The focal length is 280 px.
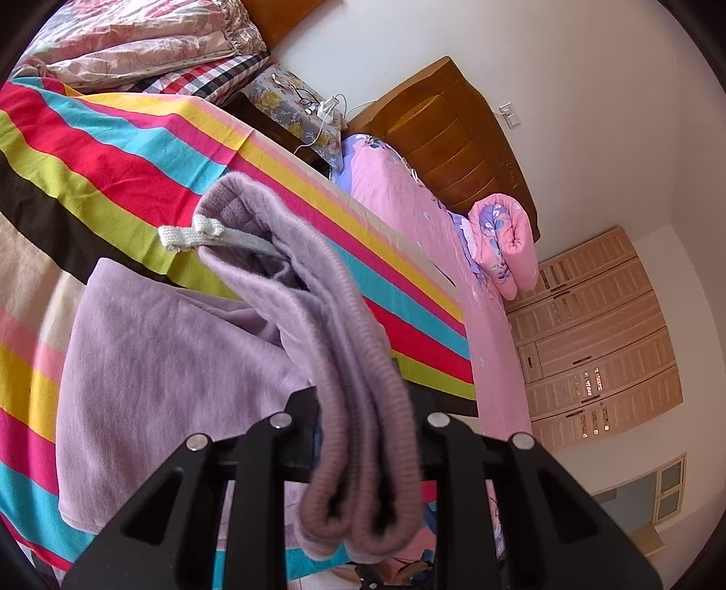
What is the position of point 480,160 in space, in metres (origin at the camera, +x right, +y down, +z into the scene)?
(0.704, -0.824, 1.423)

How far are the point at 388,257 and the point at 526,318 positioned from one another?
264.3 cm

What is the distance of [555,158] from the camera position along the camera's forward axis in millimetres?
1474

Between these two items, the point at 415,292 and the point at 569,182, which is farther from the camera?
the point at 569,182

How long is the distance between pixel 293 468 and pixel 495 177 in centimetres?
190.2

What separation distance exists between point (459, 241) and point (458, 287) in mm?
454

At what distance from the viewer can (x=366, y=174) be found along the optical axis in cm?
104.1

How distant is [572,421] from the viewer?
6.214 ft

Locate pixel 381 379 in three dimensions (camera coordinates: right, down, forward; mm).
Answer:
(6, 25, 84)

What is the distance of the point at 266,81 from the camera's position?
0.84 metres

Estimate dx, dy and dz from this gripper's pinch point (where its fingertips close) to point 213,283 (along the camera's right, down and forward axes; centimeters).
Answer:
(-14.5, -5.0, 11.7)

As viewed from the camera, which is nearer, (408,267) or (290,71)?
(408,267)

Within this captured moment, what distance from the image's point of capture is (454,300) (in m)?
0.76

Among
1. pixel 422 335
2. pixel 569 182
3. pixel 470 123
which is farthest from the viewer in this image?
pixel 569 182

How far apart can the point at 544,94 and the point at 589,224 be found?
5.165 feet

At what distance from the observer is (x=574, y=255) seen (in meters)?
2.33

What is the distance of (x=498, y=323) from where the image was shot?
1636mm

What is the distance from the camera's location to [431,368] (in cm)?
51.9

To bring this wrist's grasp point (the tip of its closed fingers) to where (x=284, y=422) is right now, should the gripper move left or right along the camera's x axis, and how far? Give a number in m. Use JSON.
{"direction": "left", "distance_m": 0.022}

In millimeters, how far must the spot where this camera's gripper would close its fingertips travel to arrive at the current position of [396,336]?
338

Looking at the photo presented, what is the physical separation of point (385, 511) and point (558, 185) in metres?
2.44

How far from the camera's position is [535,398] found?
2.26 m

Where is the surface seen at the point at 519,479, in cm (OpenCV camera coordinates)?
(3.9, 4.4, 5.1)

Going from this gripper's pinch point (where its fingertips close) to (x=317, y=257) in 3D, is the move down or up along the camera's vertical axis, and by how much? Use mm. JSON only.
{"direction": "up", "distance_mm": 52}

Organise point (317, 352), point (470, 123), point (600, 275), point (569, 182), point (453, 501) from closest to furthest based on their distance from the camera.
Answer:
point (453, 501)
point (317, 352)
point (470, 123)
point (569, 182)
point (600, 275)

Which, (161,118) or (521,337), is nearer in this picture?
(161,118)

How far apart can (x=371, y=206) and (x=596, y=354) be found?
252.9cm
